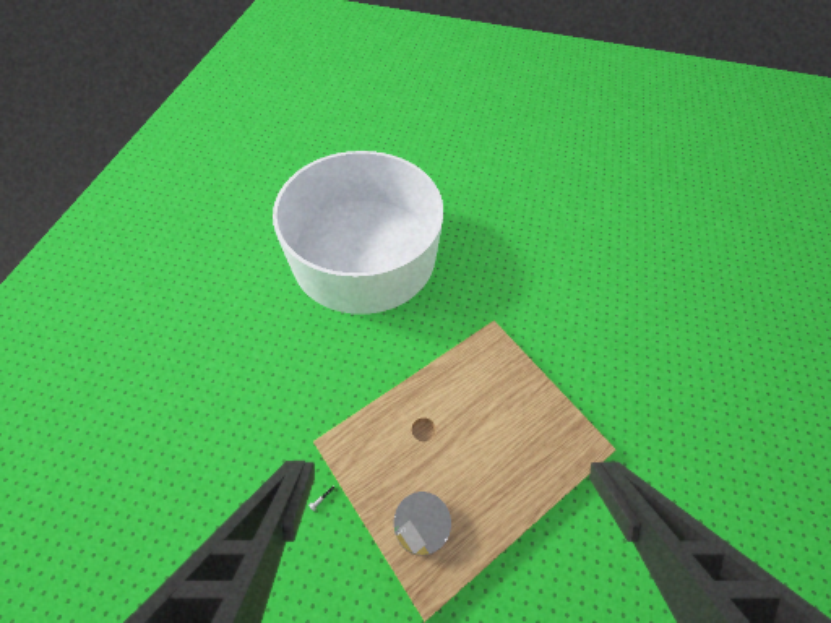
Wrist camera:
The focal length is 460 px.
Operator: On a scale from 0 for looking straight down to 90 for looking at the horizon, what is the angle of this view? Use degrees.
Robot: 31
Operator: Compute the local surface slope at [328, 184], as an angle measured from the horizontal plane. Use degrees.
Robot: 87
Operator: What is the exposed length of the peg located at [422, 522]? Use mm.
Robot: 17
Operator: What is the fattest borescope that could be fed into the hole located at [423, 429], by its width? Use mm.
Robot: 21
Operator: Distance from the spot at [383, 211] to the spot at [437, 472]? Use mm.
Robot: 298
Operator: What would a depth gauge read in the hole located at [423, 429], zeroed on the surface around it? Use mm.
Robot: 12
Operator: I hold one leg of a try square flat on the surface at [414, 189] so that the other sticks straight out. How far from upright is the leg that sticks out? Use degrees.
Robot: 87
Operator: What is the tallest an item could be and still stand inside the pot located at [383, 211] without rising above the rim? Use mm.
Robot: 66
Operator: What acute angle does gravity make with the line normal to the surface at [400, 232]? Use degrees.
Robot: 0
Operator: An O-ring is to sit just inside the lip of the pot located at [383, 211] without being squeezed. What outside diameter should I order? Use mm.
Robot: 156
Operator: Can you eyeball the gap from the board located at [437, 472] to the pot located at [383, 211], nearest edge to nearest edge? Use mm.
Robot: 73
